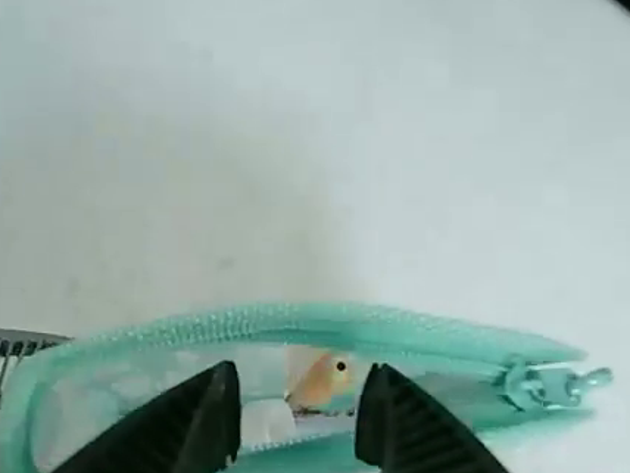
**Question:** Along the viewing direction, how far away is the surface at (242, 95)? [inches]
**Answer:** approximately 14 inches

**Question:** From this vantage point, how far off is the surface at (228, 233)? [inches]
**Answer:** approximately 13 inches

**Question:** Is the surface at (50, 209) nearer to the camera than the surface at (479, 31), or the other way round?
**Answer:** the surface at (50, 209)

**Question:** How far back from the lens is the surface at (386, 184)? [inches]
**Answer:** approximately 14 inches

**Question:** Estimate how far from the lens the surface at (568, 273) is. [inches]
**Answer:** approximately 14 inches

